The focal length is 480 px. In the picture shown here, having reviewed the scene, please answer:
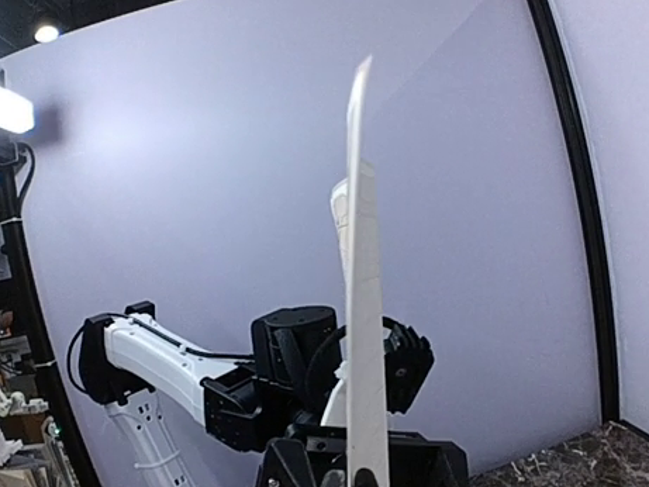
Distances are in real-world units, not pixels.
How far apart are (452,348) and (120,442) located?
2.025ft

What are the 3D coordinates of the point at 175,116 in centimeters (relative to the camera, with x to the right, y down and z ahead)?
(-24.6, -20.8, 75.0)

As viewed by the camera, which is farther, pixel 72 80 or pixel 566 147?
pixel 566 147

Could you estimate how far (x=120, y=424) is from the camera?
0.544 m

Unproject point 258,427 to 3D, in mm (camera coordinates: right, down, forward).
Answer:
(-56, 153, 383)

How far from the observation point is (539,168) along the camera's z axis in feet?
2.654

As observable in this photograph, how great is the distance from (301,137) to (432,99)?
0.234 m

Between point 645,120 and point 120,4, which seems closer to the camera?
point 645,120

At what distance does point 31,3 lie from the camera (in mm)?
2738

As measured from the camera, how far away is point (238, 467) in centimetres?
78.1

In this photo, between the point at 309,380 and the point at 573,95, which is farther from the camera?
the point at 573,95

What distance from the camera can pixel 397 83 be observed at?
0.780 metres

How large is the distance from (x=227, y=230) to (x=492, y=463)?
64.7cm

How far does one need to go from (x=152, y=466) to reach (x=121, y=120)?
539mm

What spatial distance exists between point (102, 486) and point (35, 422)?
572 mm

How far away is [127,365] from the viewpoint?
1.644 feet

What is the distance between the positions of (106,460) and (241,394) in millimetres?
562

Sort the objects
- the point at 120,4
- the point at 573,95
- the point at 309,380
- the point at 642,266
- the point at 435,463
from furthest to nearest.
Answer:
the point at 120,4, the point at 573,95, the point at 642,266, the point at 309,380, the point at 435,463

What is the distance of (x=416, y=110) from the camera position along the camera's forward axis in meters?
0.785

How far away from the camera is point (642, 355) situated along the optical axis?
2.360 feet

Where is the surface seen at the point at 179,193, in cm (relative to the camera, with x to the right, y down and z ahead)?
(-23.5, -8.0, 75.6)

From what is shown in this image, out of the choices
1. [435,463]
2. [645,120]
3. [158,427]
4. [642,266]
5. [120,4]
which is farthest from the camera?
[120,4]

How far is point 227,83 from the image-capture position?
75.6cm
